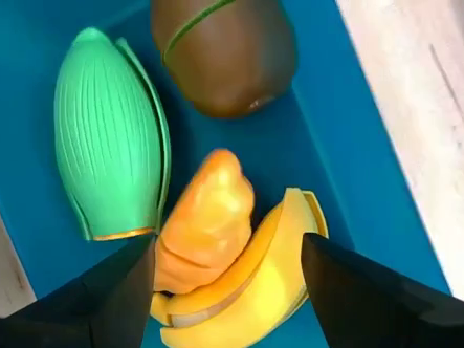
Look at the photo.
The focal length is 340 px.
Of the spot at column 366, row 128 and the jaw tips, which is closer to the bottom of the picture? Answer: the jaw tips
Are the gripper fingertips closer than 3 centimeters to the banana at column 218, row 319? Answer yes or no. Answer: no
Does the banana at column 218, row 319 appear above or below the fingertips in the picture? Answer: below
